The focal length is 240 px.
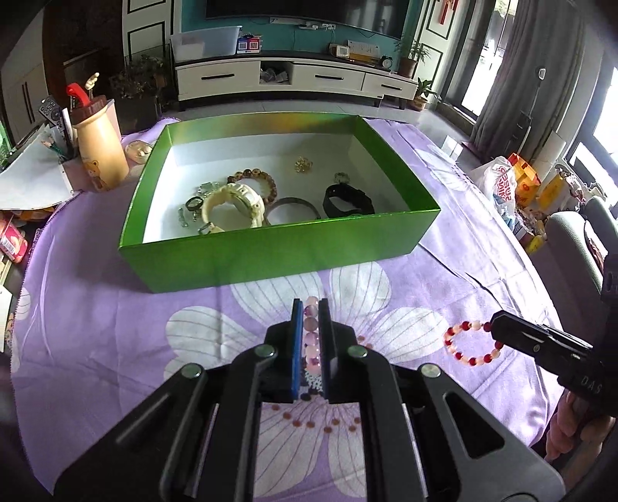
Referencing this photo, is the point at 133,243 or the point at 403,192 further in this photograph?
the point at 403,192

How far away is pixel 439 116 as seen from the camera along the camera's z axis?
214.3 cm

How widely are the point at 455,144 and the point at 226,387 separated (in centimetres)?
229.0

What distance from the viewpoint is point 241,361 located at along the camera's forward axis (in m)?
0.072

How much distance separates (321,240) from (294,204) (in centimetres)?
10.4

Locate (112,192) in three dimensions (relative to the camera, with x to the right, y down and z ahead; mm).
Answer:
(-290, -76, 253)

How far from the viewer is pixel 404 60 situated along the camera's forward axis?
63.64 inches

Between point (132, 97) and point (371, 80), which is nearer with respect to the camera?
point (132, 97)

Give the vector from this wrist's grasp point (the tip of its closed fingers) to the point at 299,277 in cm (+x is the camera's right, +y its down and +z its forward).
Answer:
(-0.9, -0.4, 9.0)

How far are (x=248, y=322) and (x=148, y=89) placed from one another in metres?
1.912

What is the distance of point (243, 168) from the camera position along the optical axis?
0.306 meters

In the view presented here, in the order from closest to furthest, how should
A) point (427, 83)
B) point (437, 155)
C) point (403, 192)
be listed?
1. point (403, 192)
2. point (437, 155)
3. point (427, 83)

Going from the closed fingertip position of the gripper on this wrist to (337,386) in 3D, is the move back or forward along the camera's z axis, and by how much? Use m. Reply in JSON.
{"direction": "back", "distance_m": 0.062}

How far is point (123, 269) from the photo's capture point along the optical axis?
19.1 cm

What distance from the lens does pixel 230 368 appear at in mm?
68

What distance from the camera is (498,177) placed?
0.798 m

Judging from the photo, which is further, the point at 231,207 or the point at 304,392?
the point at 231,207

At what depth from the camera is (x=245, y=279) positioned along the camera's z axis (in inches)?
8.07

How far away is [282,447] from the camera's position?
5.02 inches

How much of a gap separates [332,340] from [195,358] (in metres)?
0.136

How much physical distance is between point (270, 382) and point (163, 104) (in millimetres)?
1964

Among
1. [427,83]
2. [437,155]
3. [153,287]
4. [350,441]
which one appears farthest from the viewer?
[427,83]

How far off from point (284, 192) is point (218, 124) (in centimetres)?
13.1

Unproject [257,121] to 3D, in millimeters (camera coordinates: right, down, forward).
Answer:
(-68, -164, 281)

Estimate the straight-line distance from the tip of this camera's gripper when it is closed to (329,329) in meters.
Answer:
0.038

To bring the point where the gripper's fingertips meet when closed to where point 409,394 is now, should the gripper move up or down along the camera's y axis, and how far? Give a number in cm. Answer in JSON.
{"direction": "down", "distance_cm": 1.7}

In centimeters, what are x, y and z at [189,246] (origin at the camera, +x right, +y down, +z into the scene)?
(-8.2, 0.1, 14.8)
